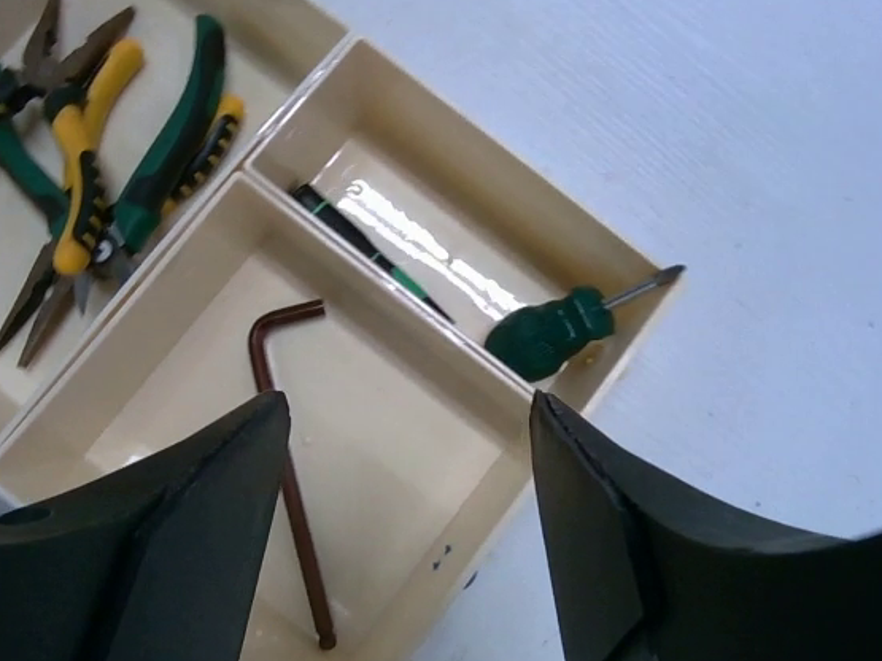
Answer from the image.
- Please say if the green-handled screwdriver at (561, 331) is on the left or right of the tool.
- right
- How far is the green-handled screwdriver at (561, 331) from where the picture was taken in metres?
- 0.265 metres
